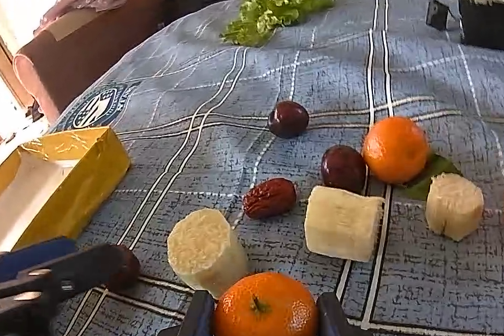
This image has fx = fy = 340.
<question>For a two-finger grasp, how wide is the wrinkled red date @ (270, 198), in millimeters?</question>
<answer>21 millimeters</answer>
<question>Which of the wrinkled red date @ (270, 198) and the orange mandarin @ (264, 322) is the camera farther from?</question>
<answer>The wrinkled red date</answer>
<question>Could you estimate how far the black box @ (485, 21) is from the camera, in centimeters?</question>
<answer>22 centimeters</answer>
